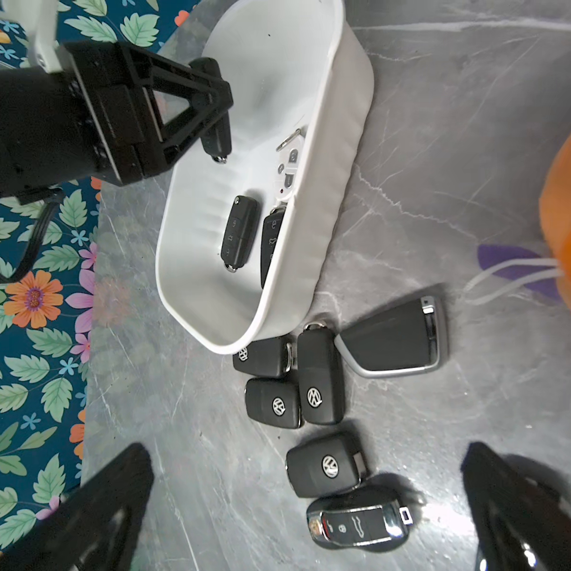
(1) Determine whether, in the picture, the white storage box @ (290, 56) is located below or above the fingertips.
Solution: The white storage box @ (290, 56) appears above the fingertips in the picture.
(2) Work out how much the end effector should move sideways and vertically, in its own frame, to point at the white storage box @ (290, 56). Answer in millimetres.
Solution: The gripper should go 6 mm left and 124 mm up.
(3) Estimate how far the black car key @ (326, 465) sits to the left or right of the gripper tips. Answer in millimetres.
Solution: Approximately 20 mm right.
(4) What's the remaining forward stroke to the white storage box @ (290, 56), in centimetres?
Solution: Around 25.5 cm to go.
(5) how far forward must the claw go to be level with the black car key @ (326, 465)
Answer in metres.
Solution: 0.079 m along the approach axis.
